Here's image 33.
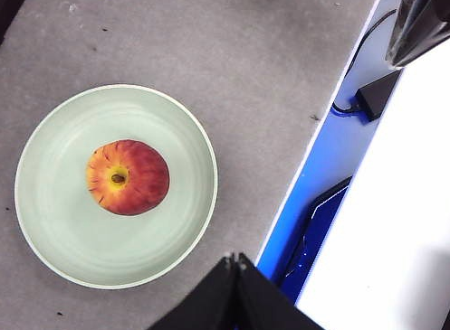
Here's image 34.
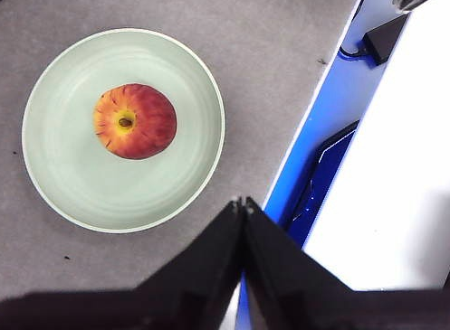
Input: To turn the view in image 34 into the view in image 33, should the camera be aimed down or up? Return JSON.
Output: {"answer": "up"}
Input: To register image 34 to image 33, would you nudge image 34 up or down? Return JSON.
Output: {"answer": "down"}
